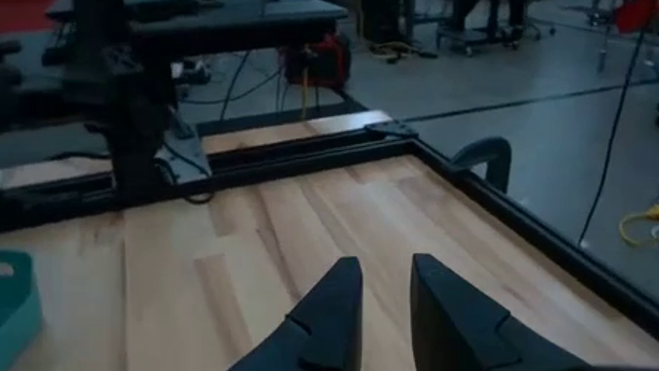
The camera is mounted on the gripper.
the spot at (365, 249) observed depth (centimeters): 48.2
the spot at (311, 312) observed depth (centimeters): 7.5
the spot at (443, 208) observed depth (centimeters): 54.9
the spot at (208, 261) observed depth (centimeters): 46.9
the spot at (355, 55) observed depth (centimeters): 465.4
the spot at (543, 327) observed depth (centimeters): 38.2
